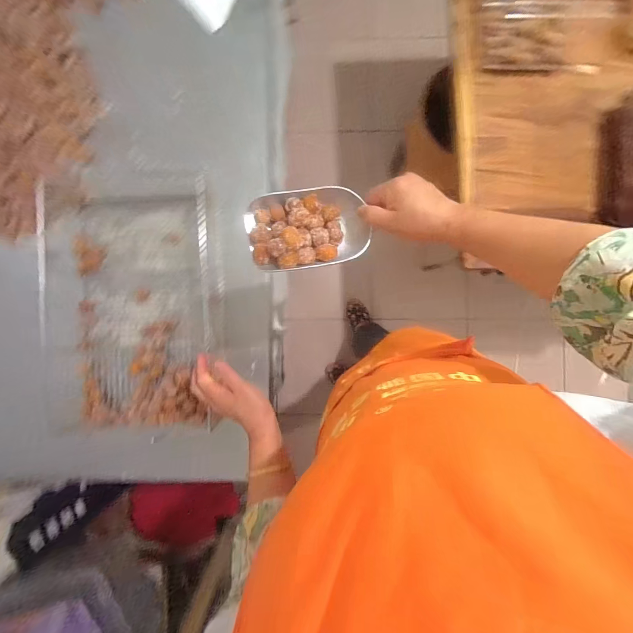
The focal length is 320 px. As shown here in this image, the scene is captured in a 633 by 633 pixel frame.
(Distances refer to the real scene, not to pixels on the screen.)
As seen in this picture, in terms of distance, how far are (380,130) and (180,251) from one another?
1.03 metres

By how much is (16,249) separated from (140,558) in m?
0.80

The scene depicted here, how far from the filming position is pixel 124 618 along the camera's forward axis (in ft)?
2.26

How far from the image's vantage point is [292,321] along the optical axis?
1.70 meters

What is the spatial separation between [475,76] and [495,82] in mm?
43

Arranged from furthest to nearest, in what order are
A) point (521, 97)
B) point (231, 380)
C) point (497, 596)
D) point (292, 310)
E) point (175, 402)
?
point (292, 310)
point (521, 97)
point (175, 402)
point (231, 380)
point (497, 596)

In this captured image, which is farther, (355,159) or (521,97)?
(355,159)

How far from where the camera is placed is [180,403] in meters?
0.62

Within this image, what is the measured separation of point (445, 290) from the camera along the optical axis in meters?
1.32

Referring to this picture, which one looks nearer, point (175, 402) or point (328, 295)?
point (175, 402)

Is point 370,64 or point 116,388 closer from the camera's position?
point 116,388

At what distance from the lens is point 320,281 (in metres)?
1.72

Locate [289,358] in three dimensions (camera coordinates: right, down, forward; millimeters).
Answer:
(-149, 231, 1713)

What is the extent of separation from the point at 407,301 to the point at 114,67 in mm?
1182

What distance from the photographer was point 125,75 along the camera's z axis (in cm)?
63.9

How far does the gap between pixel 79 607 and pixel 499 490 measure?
3.006 feet

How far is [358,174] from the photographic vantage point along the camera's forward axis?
4.222 feet

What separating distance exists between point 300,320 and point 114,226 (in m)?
1.13

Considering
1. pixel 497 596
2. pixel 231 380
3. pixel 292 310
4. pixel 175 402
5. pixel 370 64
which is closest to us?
pixel 497 596

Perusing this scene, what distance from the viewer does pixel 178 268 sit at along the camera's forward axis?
2.137 feet

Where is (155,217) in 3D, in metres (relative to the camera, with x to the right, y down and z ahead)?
(-0.333, -0.205, 0.649)

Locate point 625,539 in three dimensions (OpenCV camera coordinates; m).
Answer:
(0.120, 0.087, 0.123)

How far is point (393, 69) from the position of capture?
1.18 metres
